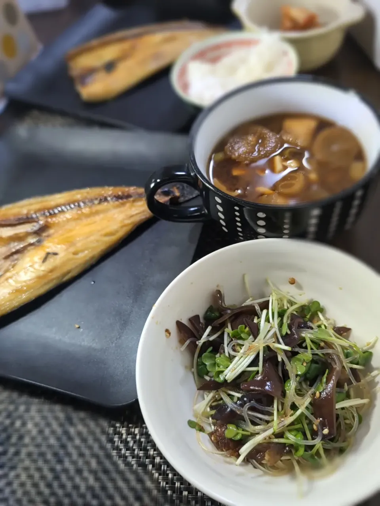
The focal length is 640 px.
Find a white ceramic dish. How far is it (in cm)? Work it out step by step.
Location: (220, 51)
Opposite edges: (171, 70), (289, 44)
Apparent size = √((289 − 171)² + (70 − 44)²) = 121 px
True size ≈ 10.9 cm
Depth = focal length × true size ÷ apparent size = 640 × 10.9 ÷ 121 = 57.7 cm
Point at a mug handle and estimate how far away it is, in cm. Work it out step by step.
Location: (168, 208)
Opposite edges: (155, 171), (193, 221)
Apparent size = √((193 − 155)² + (221 − 171)²) = 63 px
True size ≈ 4.3 cm
Depth = focal length × true size ÷ apparent size = 640 × 4.3 ÷ 63 = 43.7 cm
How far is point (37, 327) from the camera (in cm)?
46.0
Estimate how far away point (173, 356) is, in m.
0.402
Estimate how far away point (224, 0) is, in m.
0.652
